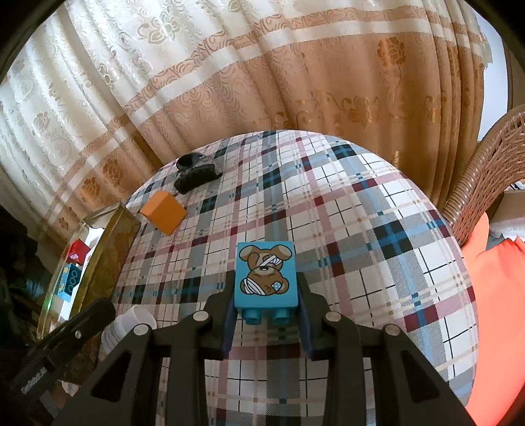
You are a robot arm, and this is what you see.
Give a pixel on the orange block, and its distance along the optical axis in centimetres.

(x=162, y=211), 21.4 cm

